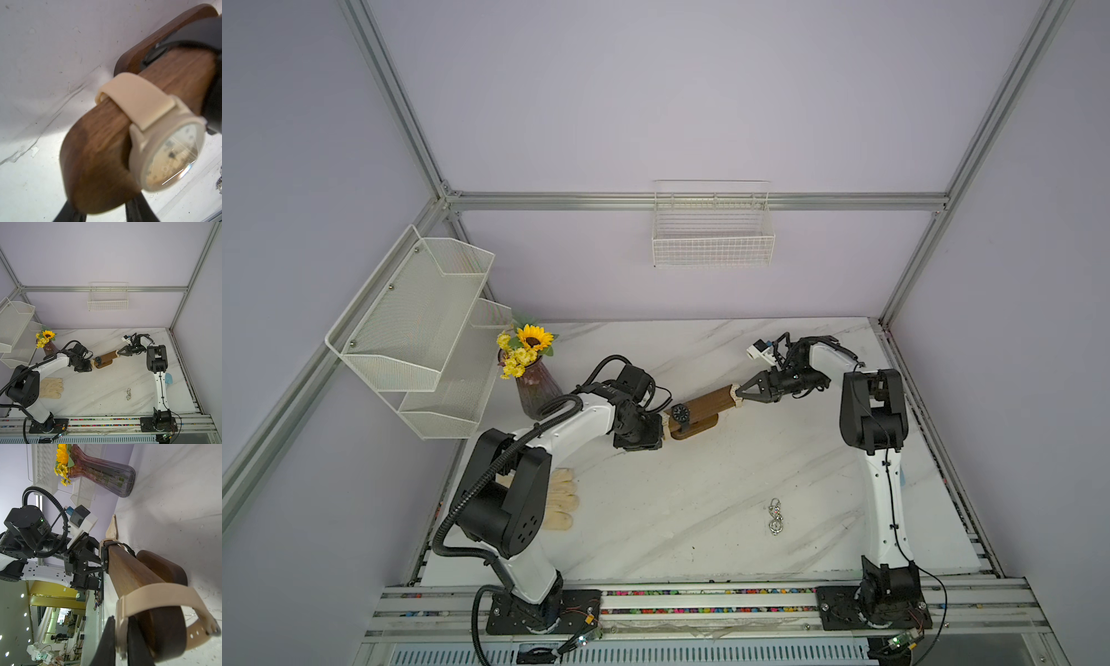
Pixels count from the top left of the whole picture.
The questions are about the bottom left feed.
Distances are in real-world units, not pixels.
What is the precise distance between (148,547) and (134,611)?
196 millimetres

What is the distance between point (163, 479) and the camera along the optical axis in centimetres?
24.4

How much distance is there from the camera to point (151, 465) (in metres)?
0.31

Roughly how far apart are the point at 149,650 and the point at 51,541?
0.30 metres

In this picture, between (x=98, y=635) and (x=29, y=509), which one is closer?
(x=29, y=509)

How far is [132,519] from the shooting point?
37.3 cm

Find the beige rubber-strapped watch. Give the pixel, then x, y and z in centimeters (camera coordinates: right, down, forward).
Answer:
[155, 595], at (2.7, 2.3, 7.3)

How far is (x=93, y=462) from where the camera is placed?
0.41 metres

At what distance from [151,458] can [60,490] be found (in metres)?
0.50

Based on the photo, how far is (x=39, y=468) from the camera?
553mm

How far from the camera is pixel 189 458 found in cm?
18.2

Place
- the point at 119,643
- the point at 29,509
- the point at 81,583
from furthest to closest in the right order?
the point at 81,583 > the point at 29,509 > the point at 119,643

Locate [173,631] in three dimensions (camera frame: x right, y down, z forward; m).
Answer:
(0.034, 0.039, 0.067)

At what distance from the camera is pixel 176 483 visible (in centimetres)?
20.2

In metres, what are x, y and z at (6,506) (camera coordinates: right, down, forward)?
(-0.546, -0.239, 0.693)

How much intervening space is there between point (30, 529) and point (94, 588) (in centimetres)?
42.9

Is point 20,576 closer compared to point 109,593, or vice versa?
point 109,593

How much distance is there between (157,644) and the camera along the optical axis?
6.6cm
